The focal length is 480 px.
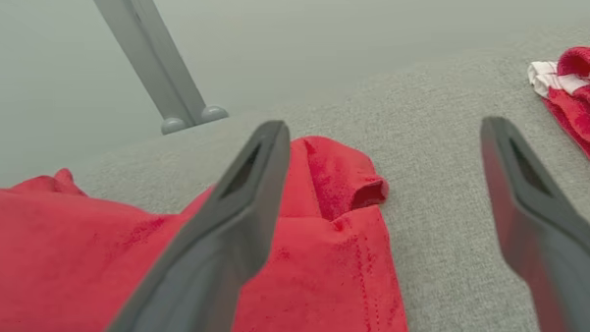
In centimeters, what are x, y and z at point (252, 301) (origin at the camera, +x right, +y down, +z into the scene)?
(-1.7, 5.6, 22.0)

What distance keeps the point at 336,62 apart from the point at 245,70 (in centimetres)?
13.6

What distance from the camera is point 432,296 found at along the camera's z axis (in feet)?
0.739

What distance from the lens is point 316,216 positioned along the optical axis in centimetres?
25.0

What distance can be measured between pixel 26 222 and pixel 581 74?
1.084ft

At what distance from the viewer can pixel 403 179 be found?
0.289m

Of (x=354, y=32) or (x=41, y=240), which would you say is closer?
(x=41, y=240)

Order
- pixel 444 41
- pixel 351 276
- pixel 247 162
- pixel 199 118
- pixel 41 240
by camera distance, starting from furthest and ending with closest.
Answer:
pixel 199 118
pixel 444 41
pixel 41 240
pixel 351 276
pixel 247 162

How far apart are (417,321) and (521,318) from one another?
4.4 cm

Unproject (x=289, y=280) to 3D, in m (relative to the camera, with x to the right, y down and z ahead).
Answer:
(-0.002, 0.048, 0.219)

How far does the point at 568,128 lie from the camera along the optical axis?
0.270 m

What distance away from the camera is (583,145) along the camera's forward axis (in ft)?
0.841

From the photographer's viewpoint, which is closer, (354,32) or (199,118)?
(354,32)

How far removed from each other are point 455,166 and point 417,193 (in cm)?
3.0

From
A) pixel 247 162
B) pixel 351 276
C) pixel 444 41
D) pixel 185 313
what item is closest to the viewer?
pixel 185 313

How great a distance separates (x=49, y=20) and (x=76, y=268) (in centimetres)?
57.7

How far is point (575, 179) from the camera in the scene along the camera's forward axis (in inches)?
9.61

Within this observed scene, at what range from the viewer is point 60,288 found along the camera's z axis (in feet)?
0.780

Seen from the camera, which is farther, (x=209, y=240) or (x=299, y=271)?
(x=299, y=271)

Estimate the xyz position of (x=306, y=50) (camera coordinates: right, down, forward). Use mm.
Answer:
(17, -170, 707)

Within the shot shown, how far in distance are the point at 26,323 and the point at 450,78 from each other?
307mm

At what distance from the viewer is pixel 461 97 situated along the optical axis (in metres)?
0.342

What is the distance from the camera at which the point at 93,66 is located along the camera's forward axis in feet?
2.436
